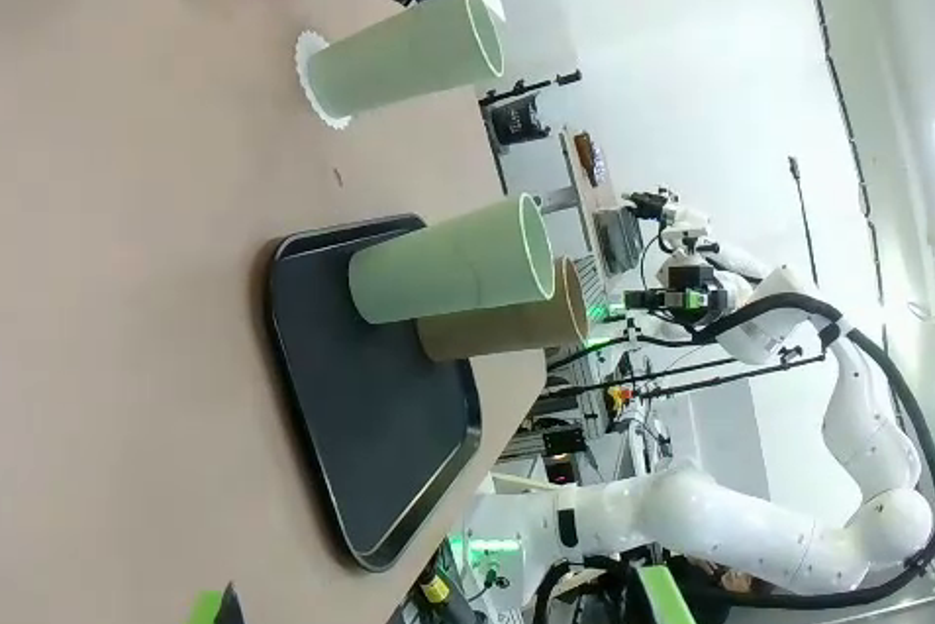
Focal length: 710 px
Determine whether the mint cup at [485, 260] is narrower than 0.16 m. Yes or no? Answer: yes
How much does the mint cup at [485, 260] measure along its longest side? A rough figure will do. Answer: 0.17 m
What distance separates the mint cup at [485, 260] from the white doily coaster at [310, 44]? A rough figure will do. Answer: 0.27 m
